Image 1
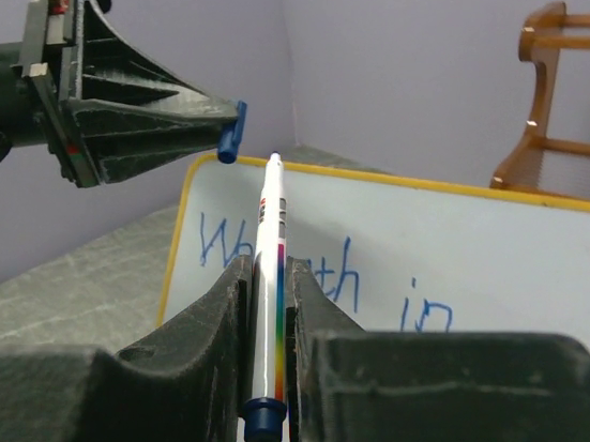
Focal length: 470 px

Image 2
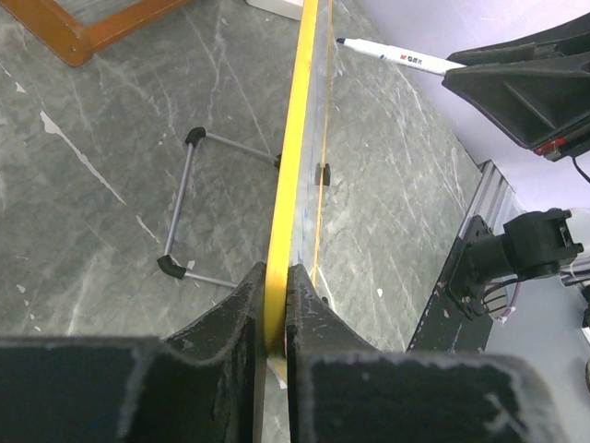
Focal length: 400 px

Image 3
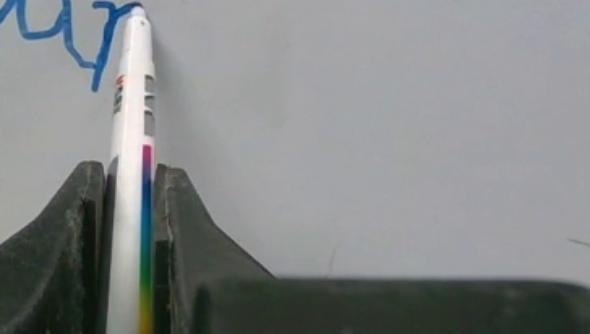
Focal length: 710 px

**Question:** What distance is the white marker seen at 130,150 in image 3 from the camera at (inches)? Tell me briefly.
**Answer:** About 5.7 inches.

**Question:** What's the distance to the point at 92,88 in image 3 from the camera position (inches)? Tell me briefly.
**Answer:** 8.3 inches.

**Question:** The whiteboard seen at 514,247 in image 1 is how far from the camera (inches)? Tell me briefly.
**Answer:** I'd say 10.9 inches.

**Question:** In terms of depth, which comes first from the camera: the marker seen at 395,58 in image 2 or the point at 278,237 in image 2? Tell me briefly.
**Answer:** The point at 278,237 in image 2.

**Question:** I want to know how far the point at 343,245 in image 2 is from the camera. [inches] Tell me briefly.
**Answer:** Somewhere near 18.9 inches.

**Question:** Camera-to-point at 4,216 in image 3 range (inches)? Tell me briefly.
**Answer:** About 8.8 inches from the camera.

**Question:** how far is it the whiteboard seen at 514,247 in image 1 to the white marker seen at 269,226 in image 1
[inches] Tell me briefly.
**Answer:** Roughly 7.1 inches in a straight line.

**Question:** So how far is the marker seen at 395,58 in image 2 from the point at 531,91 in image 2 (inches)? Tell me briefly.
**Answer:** Best guess: 3.5 inches.

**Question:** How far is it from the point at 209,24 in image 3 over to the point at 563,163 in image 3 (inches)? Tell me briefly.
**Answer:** The distance is about 5.2 inches.

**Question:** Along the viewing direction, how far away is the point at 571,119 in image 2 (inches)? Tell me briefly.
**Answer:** Looks like 9.9 inches.

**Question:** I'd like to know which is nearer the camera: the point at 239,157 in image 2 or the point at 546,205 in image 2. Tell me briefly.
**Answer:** The point at 239,157 in image 2 is in front.

